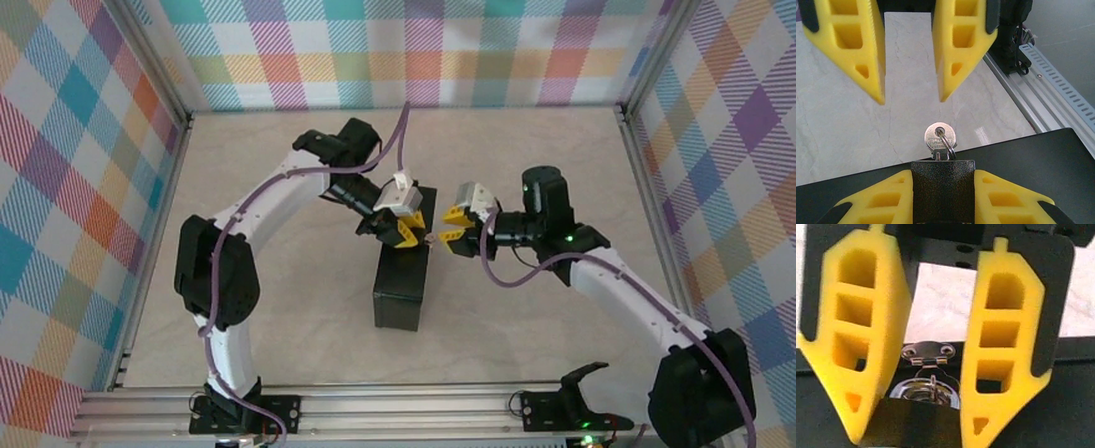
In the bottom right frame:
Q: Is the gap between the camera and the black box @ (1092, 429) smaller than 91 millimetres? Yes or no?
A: No
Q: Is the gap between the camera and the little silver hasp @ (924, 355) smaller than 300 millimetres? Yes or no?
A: Yes
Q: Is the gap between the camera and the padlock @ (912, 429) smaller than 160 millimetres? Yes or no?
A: Yes
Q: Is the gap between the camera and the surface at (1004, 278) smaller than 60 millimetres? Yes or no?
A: No
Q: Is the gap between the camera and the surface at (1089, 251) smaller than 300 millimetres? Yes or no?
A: No
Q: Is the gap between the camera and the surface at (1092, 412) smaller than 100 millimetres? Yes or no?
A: No
